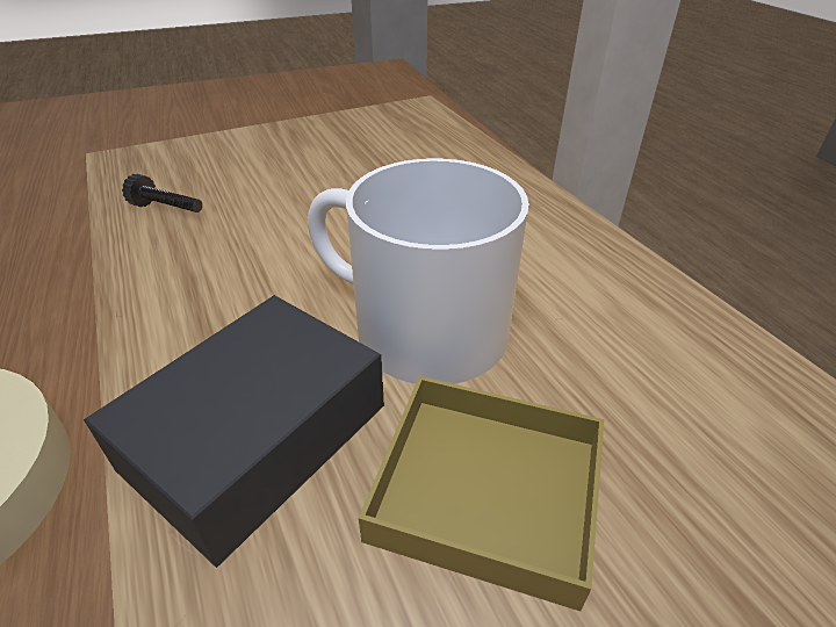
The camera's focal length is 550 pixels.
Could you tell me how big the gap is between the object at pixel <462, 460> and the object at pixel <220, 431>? 16 millimeters
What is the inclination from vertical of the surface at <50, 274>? 90 degrees
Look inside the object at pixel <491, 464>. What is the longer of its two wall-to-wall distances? 82 millimeters
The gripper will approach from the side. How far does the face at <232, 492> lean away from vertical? 1 degree
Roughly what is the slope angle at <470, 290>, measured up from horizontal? 90 degrees
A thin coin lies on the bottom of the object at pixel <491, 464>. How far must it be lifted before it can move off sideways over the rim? 17 millimeters
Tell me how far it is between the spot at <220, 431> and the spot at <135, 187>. 274 millimeters
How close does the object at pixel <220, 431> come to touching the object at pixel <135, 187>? 157 millimeters
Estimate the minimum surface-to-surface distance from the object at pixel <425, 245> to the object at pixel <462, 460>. 11 millimeters
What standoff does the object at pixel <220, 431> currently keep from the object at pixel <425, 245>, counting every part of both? 18 millimeters
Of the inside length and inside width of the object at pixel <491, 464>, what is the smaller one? 73 millimeters
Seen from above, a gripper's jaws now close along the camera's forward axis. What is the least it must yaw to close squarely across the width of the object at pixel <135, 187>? 24 degrees
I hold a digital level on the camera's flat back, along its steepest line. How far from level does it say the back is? 49 degrees
